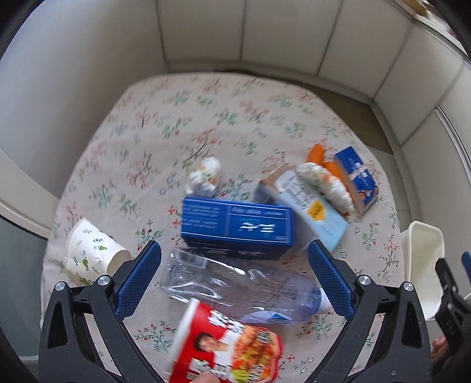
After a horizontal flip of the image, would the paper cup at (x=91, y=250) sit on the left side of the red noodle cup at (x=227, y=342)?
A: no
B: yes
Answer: A: no
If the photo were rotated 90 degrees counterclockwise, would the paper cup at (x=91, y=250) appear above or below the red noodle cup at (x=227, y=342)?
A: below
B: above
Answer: A: below
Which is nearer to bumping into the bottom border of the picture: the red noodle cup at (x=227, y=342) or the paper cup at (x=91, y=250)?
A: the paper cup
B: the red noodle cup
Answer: B: the red noodle cup
